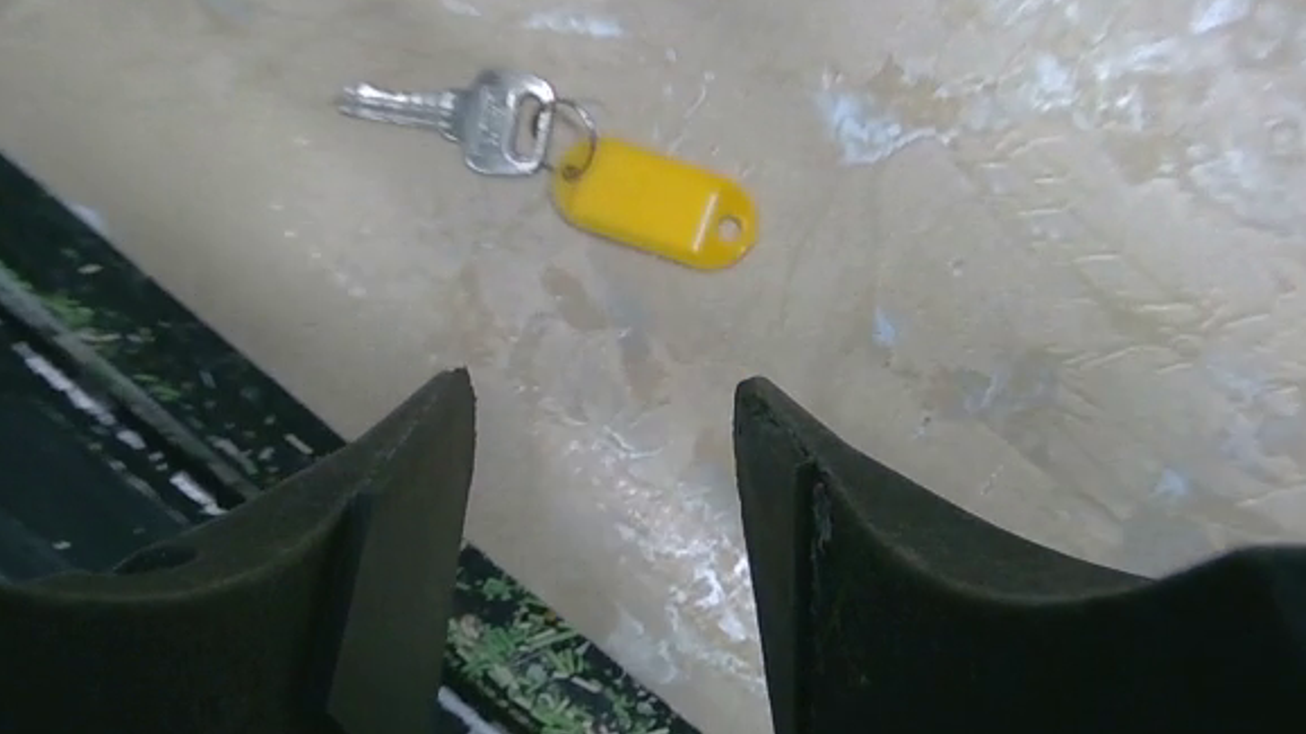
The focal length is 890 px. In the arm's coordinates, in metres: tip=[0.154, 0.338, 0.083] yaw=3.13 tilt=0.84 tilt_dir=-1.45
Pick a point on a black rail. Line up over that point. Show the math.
Black rail: at (73, 409)
Where the gripper would land: (642, 354)
Gap right in the image ~ -0.154 m
Gap up in the image ~ -0.017 m
Image right, in the arm's axes = (cos(yaw), sin(yaw)) = (cos(3.13), sin(3.13)) = (-1.000, 0.012)
Image up, in the arm's axes = (-sin(yaw), cos(yaw)) = (-0.012, -1.000)
Move = gap right * image right + gap up * image up = -0.154 * (-1.000, 0.012) + (-0.017) * (-0.012, -1.000) = (0.154, 0.015) m
Goal = tip + move = (0.154, 0.338) + (0.154, 0.015) = (0.308, 0.353) m
Length of the move = sqrt(0.154**2 + 0.015**2) = 0.155 m
Lined up before the move (within 0.02 m)? 0.155 >= 0.02, so no
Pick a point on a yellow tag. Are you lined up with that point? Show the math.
Yellow tag: at (656, 202)
Where the gripper would land: (642, 354)
Gap right in the image ~ 0.004 m
Gap up in the image ~ 0.037 m
Image right, in the arm's axes = (cos(yaw), sin(yaw)) = (cos(3.13), sin(3.13)) = (-1.000, 0.012)
Image up, in the arm's axes = (-sin(yaw), cos(yaw)) = (-0.012, -1.000)
Move = gap right * image right + gap up * image up = 0.004 * (-1.000, 0.012) + 0.037 * (-0.012, -1.000) = (-0.004, -0.037) m
Goal = tip + move = (0.154, 0.338) + (-0.004, -0.037) = (0.150, 0.301) m
Length of the move = sqrt((-0.004)**2 + (-0.037)**2) = 0.037 m
Lined up (within 0.02 m)? 0.037 >= 0.02, so no
